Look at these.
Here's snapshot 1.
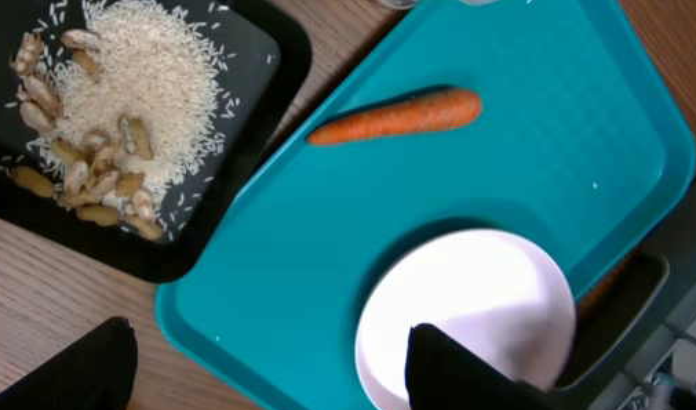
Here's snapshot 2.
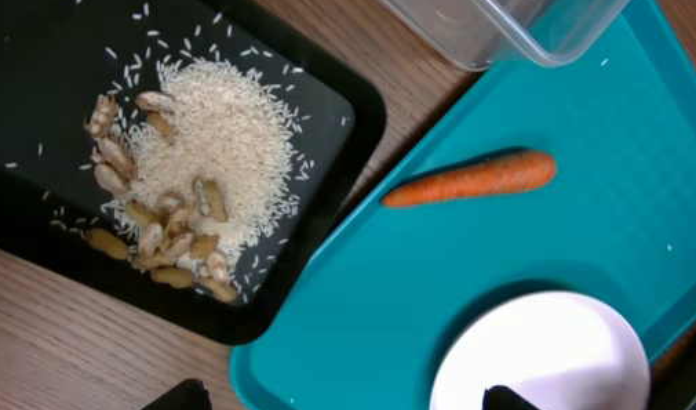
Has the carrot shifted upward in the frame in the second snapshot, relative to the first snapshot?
No
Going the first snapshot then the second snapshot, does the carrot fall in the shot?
Yes
